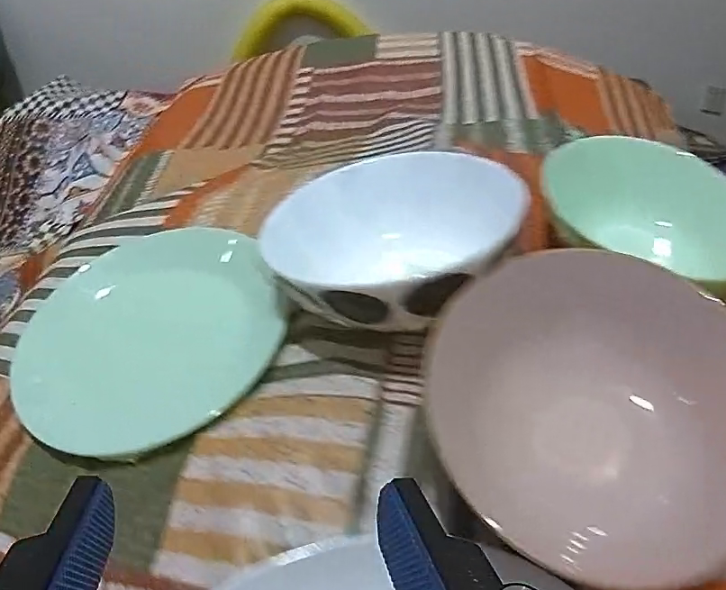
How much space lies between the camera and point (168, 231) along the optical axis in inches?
16.02

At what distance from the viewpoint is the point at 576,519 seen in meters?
0.211

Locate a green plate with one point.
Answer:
(141, 351)

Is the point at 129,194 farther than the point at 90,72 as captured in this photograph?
No

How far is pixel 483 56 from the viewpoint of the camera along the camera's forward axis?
689 mm

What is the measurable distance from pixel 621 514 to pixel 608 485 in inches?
0.61

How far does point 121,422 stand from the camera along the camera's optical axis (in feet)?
0.902

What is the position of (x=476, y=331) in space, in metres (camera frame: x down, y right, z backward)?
(0.015, 0.050, -0.238)

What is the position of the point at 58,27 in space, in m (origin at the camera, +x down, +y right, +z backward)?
(-0.846, -0.859, -1.364)

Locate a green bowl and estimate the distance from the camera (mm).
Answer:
(650,209), 337 mm

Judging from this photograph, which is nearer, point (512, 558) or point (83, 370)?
point (512, 558)

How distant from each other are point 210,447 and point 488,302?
147mm

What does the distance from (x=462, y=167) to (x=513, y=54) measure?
1.508 feet

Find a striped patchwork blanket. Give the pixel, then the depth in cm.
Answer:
(284, 478), 23.1 cm

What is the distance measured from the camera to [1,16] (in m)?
1.309

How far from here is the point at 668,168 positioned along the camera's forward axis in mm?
332

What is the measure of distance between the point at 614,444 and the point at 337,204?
21.1 cm

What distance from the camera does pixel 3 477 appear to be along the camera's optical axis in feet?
0.835

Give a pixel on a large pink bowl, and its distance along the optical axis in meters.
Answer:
(603,414), 0.245 meters

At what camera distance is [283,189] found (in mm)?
425

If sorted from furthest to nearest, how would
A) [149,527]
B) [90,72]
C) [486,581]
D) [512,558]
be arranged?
[90,72], [149,527], [512,558], [486,581]
